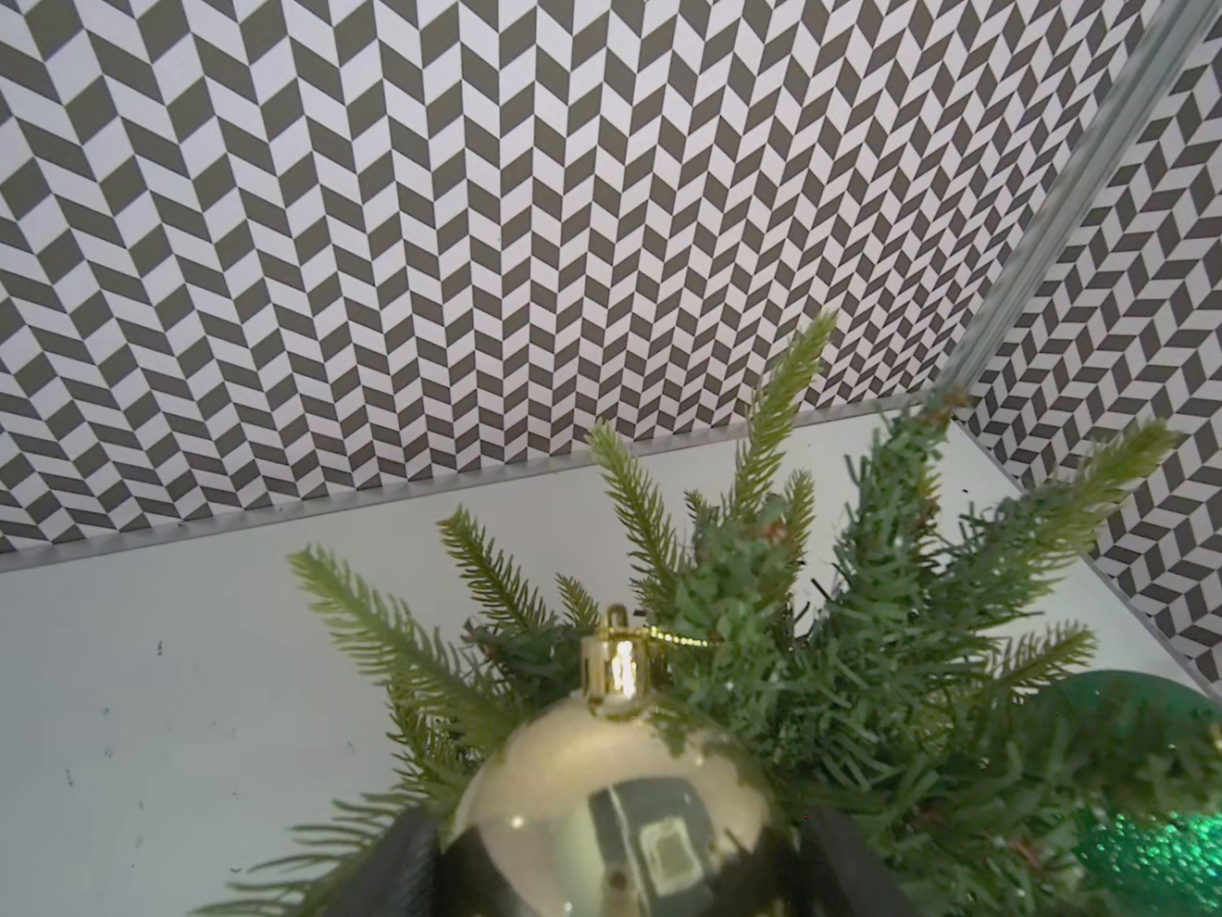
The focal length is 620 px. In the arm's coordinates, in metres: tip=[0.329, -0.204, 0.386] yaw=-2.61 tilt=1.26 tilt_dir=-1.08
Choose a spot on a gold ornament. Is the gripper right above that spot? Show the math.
Gold ornament: at (619, 850)
Where the gripper would land: (580, 825)
Offset right in the picture ≈ 0.003 m
Offset up in the picture ≈ -0.007 m
Picture right, in the arm's axes = (cos(yaw), sin(yaw)) = (cos(-2.61), sin(-2.61)) = (-0.862, -0.507)
Picture up, in the arm's axes = (-sin(yaw), cos(yaw)) = (0.507, -0.862)
Move = offset right × picture right + offset up × picture up = 0.003 × (-0.862, -0.507) + (-0.007) × (0.507, -0.862) = (-0.006, 0.005) m
Goal = tip + move = (0.329, -0.204) + (-0.006, 0.005) = (0.323, -0.199) m
Length of the move = √((-0.006)² + 0.005²) = 0.008 m
Lined up (within 0.02 m)? 0.008 < 0.02, so yes
